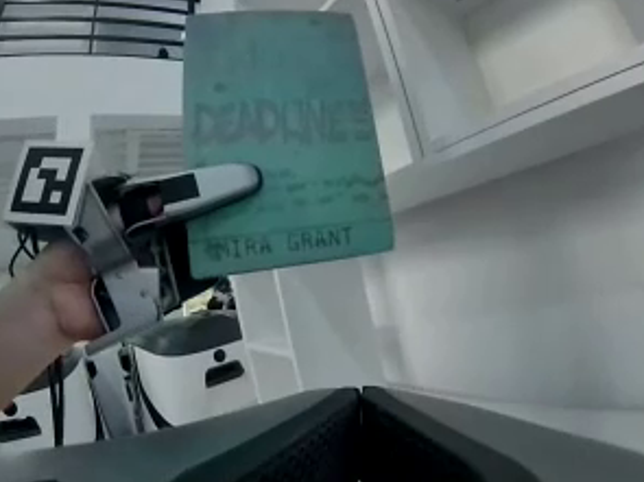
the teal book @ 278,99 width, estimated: 16.5 centimeters
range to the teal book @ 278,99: 27.4 centimeters
